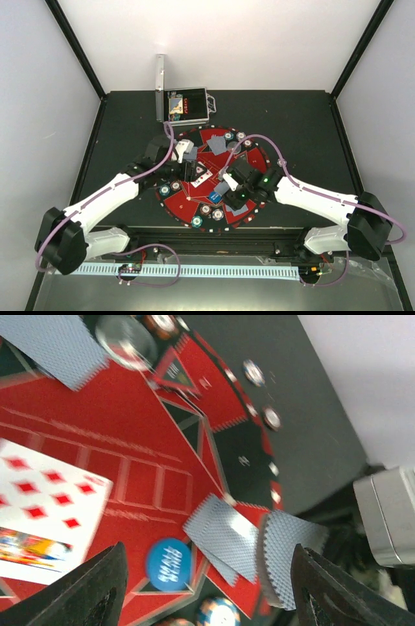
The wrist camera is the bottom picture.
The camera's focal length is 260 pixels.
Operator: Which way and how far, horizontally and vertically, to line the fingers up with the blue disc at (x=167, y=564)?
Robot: In the plane at right angles to the fingers, the tool must move to align with the blue disc at (x=167, y=564) by 4 centimetres to the left and 11 centimetres down.
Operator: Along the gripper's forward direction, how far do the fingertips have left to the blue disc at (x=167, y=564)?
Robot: The approach depth from the fingertips to the blue disc at (x=167, y=564) is about 11 centimetres.
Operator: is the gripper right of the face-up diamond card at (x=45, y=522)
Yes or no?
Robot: Yes
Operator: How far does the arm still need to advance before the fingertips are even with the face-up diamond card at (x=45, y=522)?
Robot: Ignoring sideways offset, the face-up diamond card at (x=45, y=522) is ahead of the fingertips along the gripper's pointing direction by 8 centimetres.
